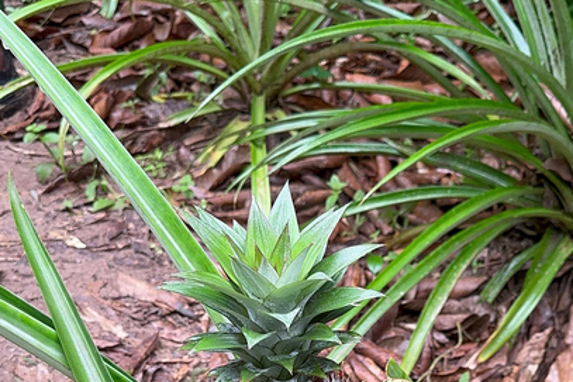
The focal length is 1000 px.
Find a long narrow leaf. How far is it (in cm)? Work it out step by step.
Location: (431, 265)
Endpoints: (330, 355), (546, 209)
Size in the image = sqrt((546 - 330)^2 + (355 - 209)^2) = 261 px
Physical size: about 30.9 cm
Depth = focal length * physical size / size in the image = 1000 * 30.9 / 261 = 118.4 cm
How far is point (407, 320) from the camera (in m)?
1.328
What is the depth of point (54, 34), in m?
1.744
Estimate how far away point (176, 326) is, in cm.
131.5
